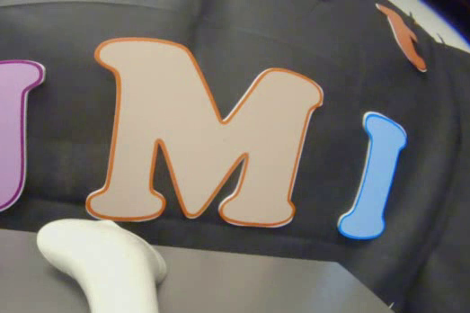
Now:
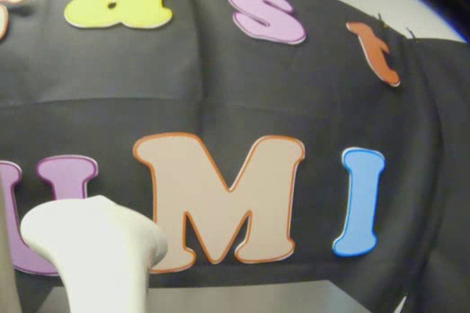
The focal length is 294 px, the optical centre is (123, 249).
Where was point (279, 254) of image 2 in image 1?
[274, 219]
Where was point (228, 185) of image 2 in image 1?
[222, 115]
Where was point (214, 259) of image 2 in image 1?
[190, 212]
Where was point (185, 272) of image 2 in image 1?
[149, 223]
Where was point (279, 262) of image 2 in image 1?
[272, 230]
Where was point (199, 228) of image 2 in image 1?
[175, 166]
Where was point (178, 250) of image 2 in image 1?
[142, 192]
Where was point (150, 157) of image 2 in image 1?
[116, 62]
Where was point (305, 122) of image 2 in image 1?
[325, 68]
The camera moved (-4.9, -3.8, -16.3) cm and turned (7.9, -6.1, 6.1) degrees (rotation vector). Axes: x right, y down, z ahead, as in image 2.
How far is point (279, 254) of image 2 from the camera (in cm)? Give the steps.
Match in image 1: (274, 219)
Lens distortion: too large to triangulate
Estimated depth ≈ 59.8 cm
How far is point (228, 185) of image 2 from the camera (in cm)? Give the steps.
Match in image 1: (222, 115)
Lens distortion: too large to triangulate
Estimated depth ≈ 55.3 cm
